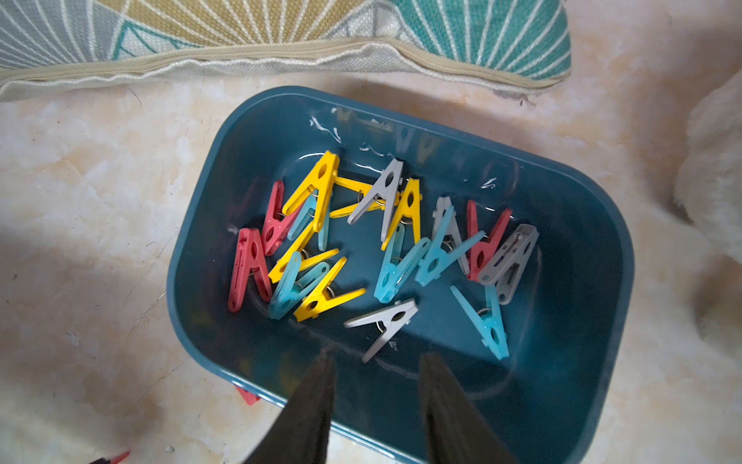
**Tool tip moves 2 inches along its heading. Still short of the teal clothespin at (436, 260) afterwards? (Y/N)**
Y

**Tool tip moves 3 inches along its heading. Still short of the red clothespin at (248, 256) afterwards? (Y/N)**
Y

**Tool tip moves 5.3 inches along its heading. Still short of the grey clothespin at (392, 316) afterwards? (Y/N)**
N

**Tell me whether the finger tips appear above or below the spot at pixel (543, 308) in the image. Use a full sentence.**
The finger tips appear below the spot at pixel (543, 308) in the image.

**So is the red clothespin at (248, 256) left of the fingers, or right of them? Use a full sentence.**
Compared with the jaws, the red clothespin at (248, 256) is off to the left.

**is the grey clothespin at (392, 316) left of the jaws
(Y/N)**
N

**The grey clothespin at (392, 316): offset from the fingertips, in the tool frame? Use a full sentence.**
In the end effector's own frame, reaching the grey clothespin at (392, 316) takes a move of 13 millimetres to the right, 54 millimetres down and 84 millimetres forward.

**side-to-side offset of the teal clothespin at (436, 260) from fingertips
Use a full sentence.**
The left/right gap between the gripper fingers and the teal clothespin at (436, 260) measures 44 millimetres to the right.

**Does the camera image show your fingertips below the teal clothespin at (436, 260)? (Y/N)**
Y.

